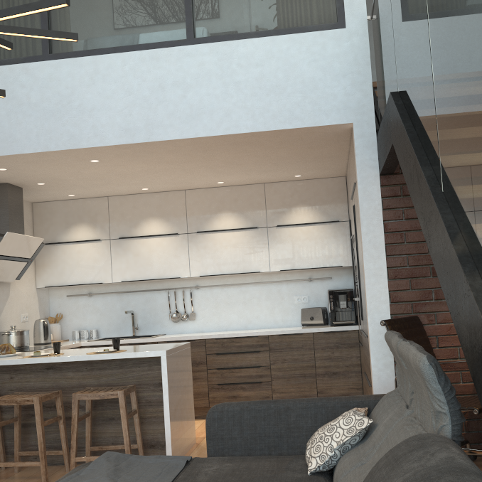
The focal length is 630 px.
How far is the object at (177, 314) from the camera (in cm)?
701.3
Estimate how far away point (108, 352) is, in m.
4.822
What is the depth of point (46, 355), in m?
4.906
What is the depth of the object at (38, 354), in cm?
487.1
